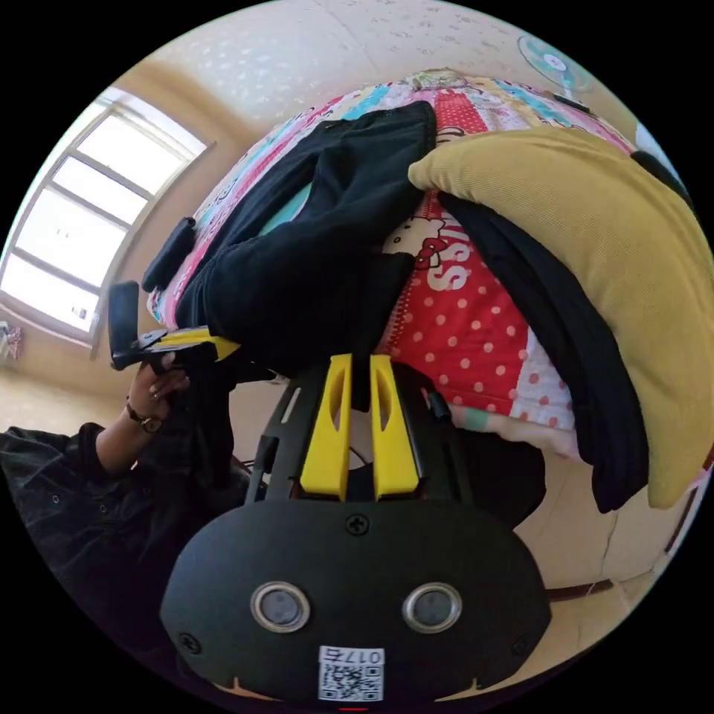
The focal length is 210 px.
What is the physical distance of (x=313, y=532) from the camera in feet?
0.14

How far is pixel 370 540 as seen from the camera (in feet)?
0.14

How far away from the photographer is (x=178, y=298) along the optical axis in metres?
0.42

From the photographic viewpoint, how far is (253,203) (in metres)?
0.38

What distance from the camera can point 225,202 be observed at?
563 mm

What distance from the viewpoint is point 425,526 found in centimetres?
4.3

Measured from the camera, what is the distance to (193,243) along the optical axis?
1.962ft
